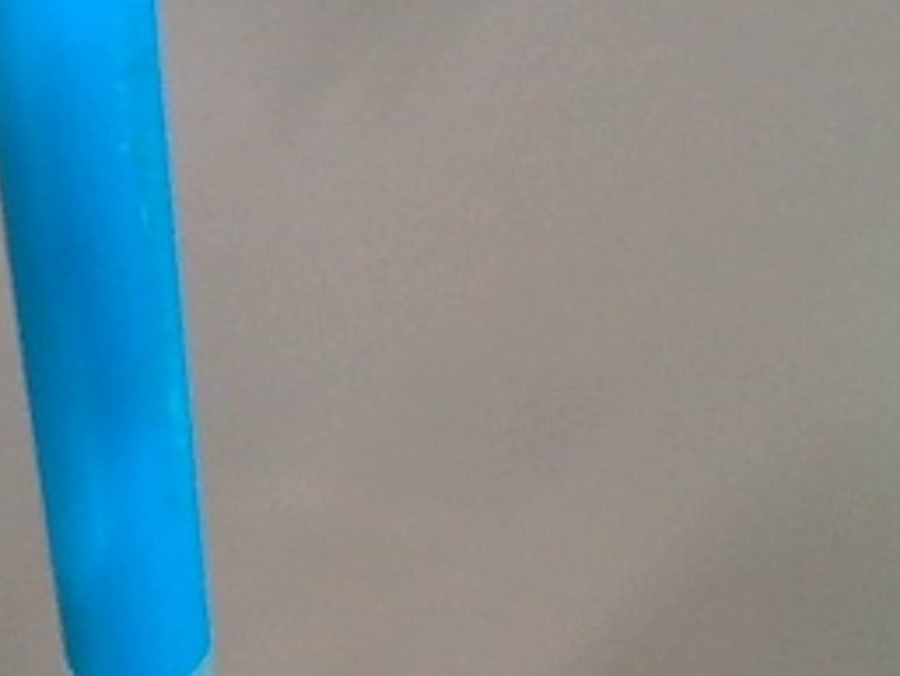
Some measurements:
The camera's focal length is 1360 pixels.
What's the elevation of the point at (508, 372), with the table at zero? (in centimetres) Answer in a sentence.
It's 0.0 centimeters up.
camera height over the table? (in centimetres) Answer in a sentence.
It's 27.1 centimeters up.
